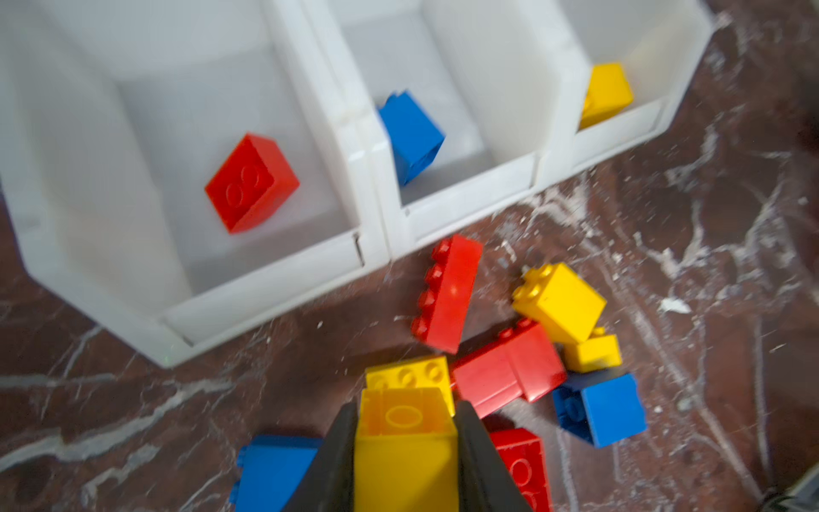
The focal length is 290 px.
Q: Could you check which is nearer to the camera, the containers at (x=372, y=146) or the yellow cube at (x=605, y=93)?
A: The closer one is the containers.
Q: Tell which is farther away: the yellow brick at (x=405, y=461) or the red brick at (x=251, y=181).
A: That would be the red brick.
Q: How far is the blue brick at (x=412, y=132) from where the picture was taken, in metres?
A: It's roughly 0.179 metres from the lens.
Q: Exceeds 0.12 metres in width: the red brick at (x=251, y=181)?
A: No.
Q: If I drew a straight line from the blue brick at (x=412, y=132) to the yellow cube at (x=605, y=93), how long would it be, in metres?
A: About 0.156 metres, straight-line.
